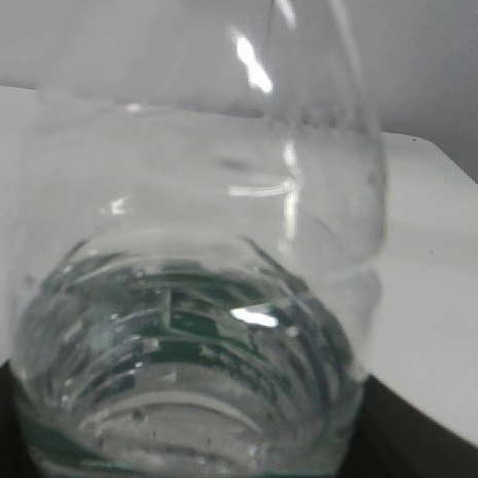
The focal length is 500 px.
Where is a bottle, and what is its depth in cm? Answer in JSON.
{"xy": [221, 72], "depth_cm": 49.6}
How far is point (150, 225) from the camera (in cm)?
30.9
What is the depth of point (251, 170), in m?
0.404
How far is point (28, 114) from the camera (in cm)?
51.2
